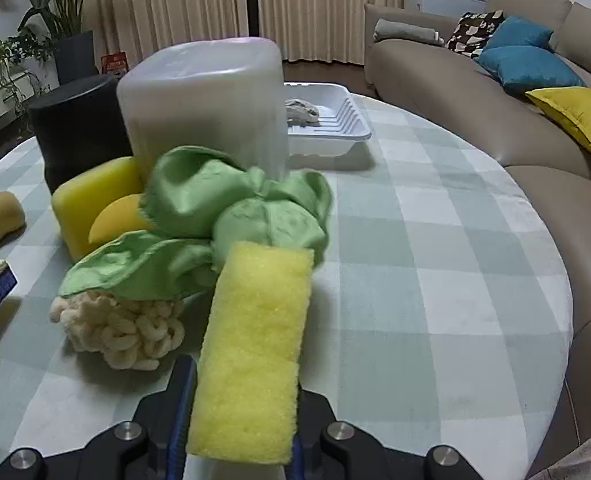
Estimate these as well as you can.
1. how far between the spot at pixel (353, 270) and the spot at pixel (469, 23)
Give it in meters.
2.150
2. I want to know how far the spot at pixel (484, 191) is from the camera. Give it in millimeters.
313
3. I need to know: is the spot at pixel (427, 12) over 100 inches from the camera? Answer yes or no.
No
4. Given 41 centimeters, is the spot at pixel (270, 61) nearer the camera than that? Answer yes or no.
Yes
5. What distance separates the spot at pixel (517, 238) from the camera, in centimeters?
26.0
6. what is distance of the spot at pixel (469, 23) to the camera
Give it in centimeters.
159.8
